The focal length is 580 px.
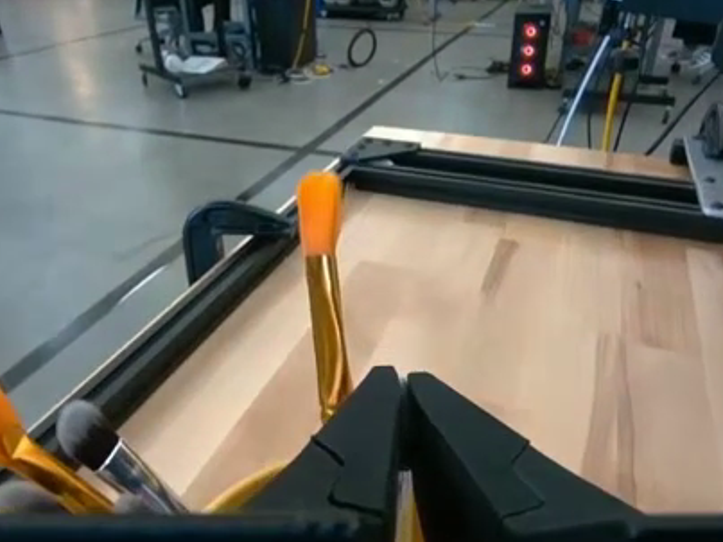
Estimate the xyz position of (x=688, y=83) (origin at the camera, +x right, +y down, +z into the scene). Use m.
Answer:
(2.030, -1.165, 3.673)

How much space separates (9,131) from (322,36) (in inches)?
110.25

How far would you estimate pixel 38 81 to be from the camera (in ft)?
13.412

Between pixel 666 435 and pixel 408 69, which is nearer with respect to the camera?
pixel 666 435

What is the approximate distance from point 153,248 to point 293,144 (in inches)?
44.33

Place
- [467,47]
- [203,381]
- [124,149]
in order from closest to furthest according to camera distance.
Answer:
[203,381], [124,149], [467,47]

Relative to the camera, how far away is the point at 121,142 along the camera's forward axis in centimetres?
312.6

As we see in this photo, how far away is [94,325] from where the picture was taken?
1.779 metres

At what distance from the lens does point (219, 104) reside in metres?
3.658

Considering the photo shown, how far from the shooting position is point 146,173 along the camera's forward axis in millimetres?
2775

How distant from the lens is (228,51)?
4.120m

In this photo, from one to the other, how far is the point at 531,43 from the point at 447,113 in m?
0.830

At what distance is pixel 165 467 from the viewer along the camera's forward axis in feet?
0.849

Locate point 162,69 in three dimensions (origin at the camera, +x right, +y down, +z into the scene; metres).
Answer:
(-1.331, -1.345, 3.885)

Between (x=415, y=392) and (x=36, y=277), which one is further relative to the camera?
(x=36, y=277)

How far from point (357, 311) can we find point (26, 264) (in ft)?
6.931

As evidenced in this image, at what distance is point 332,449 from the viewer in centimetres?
7.3

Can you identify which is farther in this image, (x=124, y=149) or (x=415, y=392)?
(x=124, y=149)

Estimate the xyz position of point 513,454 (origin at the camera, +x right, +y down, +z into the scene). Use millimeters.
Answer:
(19, 23, 71)

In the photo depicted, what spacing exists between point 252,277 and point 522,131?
10.008ft

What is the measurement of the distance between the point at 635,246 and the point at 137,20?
5982 millimetres

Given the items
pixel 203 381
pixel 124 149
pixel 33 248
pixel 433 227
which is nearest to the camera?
pixel 203 381

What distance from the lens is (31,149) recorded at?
303.0 cm
